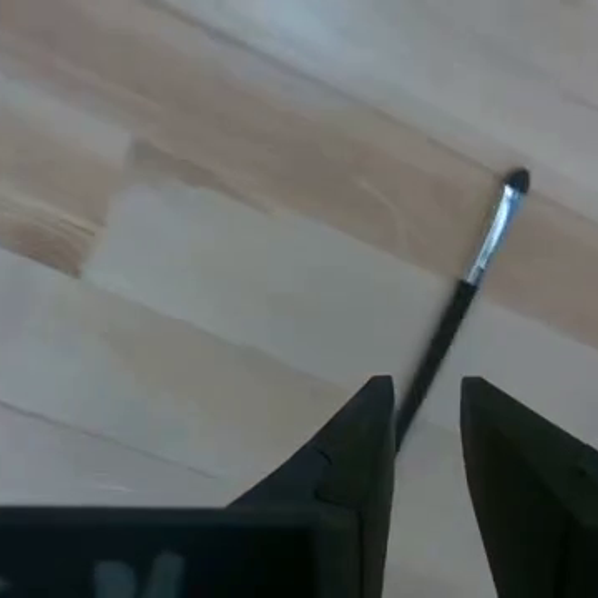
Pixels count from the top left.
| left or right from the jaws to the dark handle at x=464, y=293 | Right |
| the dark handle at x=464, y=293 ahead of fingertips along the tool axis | 6.0cm |
